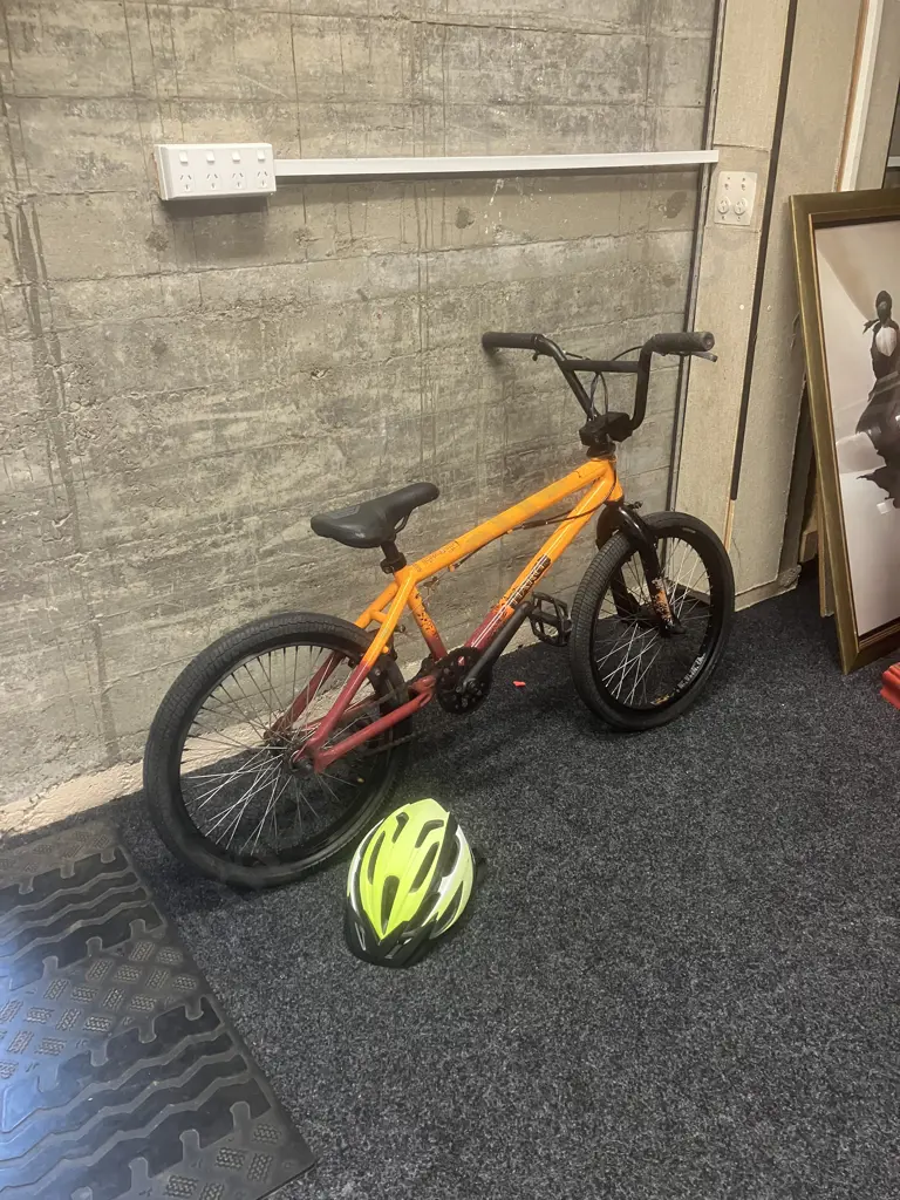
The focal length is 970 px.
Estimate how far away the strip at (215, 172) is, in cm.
167.7
